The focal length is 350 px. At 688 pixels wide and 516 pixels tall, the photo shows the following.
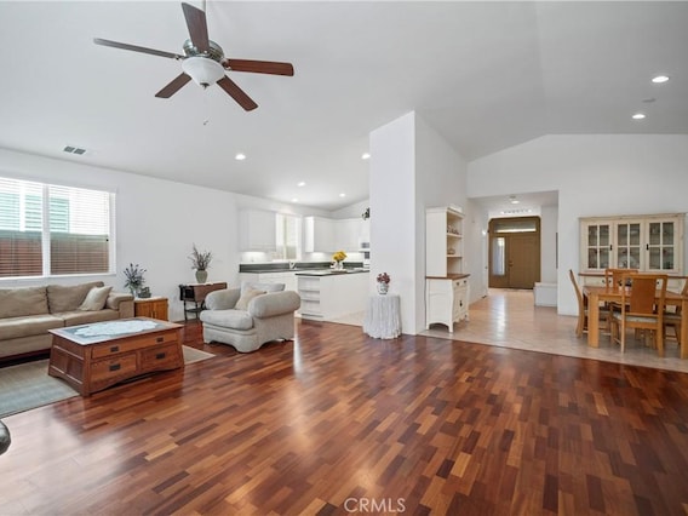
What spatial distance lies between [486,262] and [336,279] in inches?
254

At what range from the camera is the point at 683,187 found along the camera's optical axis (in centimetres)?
635

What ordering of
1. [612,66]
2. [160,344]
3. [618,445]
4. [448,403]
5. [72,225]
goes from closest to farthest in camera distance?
1. [618,445]
2. [448,403]
3. [160,344]
4. [612,66]
5. [72,225]

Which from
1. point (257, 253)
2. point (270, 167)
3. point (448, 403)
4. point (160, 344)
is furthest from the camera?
point (257, 253)

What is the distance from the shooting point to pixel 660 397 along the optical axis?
10.0ft

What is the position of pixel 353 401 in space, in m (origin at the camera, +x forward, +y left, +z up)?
(2.92, -0.07, -1.20)

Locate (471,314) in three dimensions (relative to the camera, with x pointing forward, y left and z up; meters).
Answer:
(7.26, -2.61, -1.16)

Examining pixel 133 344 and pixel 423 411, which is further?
pixel 133 344

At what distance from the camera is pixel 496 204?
928 centimetres

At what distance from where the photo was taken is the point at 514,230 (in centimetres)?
1294

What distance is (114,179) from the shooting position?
562cm

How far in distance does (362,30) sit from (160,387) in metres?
3.93

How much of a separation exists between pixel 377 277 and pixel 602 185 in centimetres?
493

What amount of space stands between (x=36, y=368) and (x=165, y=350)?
1.56 m

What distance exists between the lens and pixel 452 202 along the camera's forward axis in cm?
708

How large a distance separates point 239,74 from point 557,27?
3353mm

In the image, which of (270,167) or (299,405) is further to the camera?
(270,167)

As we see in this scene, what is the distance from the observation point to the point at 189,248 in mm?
6710

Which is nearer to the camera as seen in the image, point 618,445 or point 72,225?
point 618,445

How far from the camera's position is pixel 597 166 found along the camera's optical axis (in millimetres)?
6896

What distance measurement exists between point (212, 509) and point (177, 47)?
376 centimetres

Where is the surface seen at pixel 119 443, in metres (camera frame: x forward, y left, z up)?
(2.22, 1.47, -1.22)

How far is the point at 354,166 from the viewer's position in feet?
23.7
